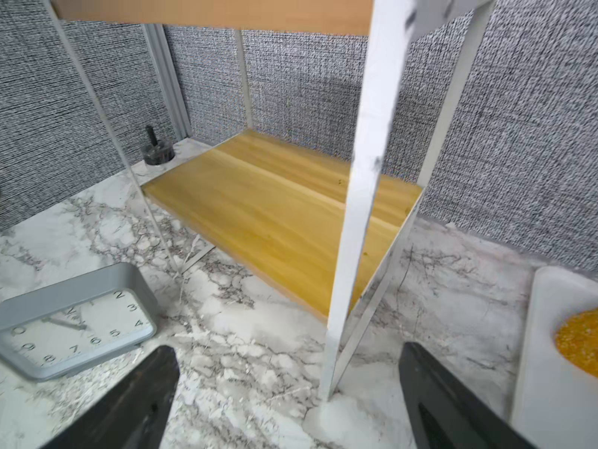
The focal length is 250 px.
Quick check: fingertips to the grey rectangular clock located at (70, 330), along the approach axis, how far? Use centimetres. Around 14.5 centimetres.
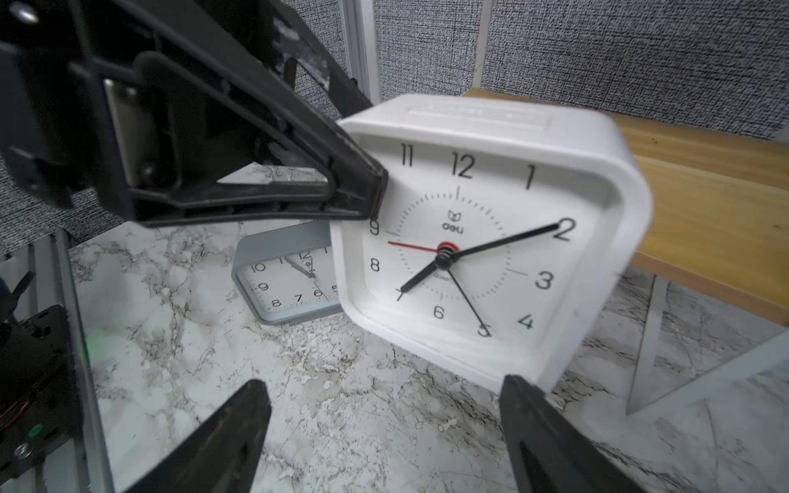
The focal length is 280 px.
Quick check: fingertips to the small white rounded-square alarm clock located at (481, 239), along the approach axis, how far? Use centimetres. Around 2.1 centimetres.
